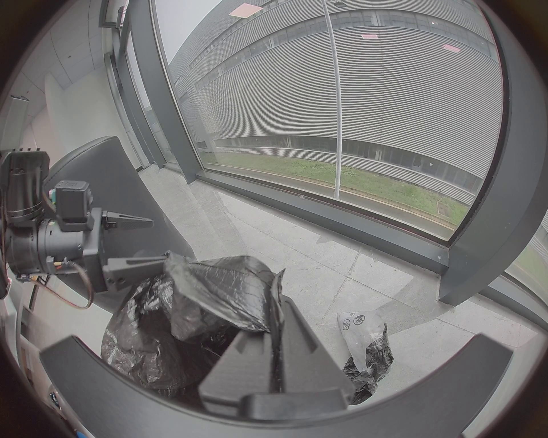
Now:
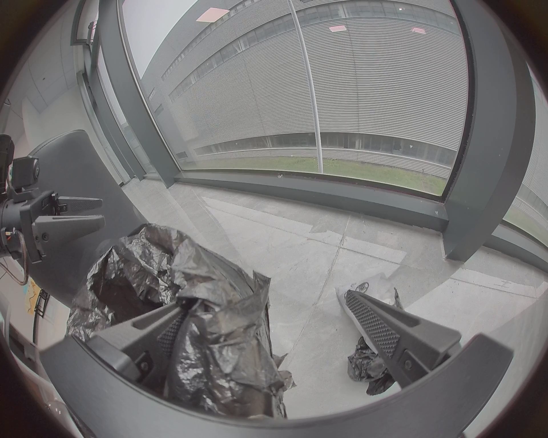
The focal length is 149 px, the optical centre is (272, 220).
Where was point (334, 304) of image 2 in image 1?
[334, 326]
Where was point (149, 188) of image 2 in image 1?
[169, 179]
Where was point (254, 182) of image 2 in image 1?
[276, 198]
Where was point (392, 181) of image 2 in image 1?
[405, 220]
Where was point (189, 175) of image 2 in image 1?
[211, 175]
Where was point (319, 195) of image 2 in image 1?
[336, 224]
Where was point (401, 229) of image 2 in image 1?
[404, 267]
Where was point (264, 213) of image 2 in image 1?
[283, 231]
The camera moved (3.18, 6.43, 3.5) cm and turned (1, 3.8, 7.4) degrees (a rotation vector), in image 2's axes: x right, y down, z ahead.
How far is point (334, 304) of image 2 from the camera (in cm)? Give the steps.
Same point in image 1: (334, 326)
Lens distortion: too large to triangulate
Estimated depth ~ 23.7 cm
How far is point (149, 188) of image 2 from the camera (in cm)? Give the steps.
Same point in image 1: (169, 179)
Lens distortion: too large to triangulate
Estimated depth ~ 115.3 cm
